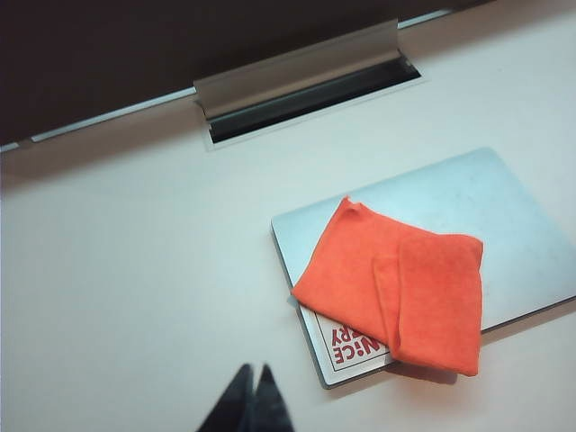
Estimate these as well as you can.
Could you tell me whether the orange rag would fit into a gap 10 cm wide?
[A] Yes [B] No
[B] No
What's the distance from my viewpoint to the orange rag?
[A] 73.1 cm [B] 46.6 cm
[B] 46.6 cm
